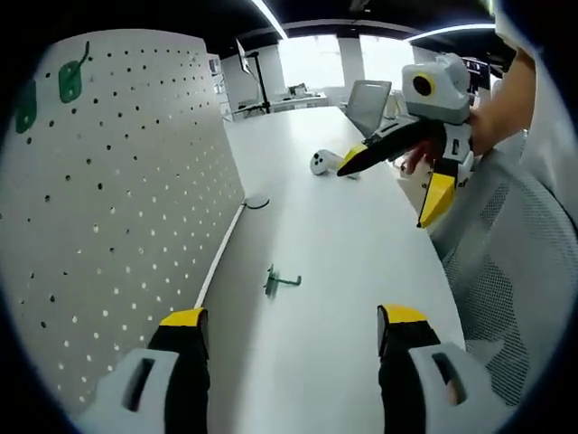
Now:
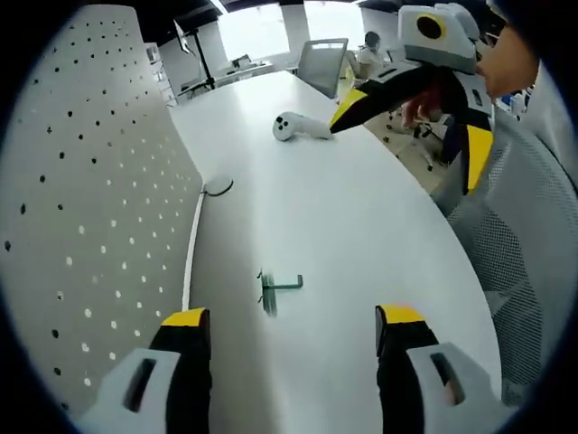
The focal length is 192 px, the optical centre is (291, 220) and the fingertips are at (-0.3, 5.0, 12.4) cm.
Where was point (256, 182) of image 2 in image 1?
[287, 203]
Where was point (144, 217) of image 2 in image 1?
[183, 209]
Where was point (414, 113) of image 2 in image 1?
[417, 161]
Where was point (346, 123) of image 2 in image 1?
[349, 170]
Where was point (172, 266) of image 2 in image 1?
[200, 260]
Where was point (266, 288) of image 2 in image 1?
[272, 279]
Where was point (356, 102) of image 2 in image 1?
[358, 153]
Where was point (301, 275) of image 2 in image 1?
[300, 276]
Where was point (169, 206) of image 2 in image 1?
[206, 205]
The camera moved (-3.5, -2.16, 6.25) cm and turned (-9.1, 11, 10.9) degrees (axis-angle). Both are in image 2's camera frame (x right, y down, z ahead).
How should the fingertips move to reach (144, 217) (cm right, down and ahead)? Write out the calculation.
In image 1: (183, 209)
Lens distortion: too large to triangulate
Estimated depth: about 15.3 cm
Right of the camera: about -14.9 cm
Down from the camera: about -0.3 cm
From the fingertips = (right, down, depth) - fingertips = (-14.9, -0.3, 15.3) - (-0.3, 5.0, 12.4) = (-14.6, -5.3, 2.9) cm
Between the fingers? no
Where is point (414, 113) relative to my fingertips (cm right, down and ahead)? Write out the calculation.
In image 1: (417, 161)
Lens distortion: too large to triangulate
Estimated depth: about 17.3 cm
Right of the camera: about 15.2 cm
Down from the camera: about -13.3 cm
From the fingertips = (right, down, depth) - fingertips = (15.2, -13.3, 17.3) - (-0.3, 5.0, 12.4) = (15.5, -18.3, 4.9) cm
Between the fingers? no
